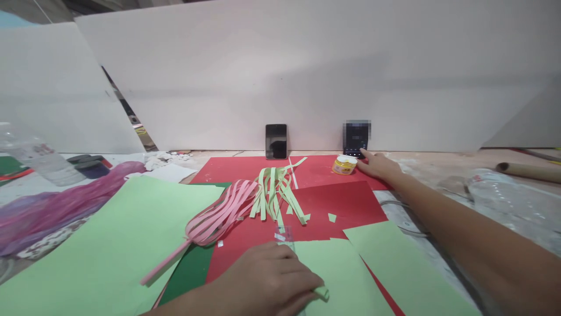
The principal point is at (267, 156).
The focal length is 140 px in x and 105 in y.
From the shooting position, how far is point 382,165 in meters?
0.369

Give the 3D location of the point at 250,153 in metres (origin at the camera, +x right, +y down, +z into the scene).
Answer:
(-0.069, -0.018, 0.555)

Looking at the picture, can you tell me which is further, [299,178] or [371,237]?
[299,178]

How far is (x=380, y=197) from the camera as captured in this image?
32.5 cm

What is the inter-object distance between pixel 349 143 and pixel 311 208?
0.337 m

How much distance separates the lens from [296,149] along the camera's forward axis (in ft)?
1.851

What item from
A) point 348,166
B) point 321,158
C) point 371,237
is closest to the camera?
point 371,237

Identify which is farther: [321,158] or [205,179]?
[321,158]

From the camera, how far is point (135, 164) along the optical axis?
0.417 m

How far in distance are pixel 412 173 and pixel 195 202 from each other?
597 millimetres

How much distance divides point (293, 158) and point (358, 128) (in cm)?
25.0

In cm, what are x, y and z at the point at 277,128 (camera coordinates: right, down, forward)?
(3.5, -13.1, 47.9)

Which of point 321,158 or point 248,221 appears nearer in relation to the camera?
point 248,221

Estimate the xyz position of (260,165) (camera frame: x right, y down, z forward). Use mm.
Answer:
(-23, 37, 475)

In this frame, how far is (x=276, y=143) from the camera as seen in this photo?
48.3 cm

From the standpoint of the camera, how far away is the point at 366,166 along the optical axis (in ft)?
1.309

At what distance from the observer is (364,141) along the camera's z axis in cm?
46.4

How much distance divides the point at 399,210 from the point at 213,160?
543mm

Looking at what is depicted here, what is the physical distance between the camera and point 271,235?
0.816ft

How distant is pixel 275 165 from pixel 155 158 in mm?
428

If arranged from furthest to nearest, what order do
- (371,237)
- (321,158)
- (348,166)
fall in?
(321,158), (348,166), (371,237)

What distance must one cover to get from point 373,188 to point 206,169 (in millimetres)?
481

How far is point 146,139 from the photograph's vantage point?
0.558 meters
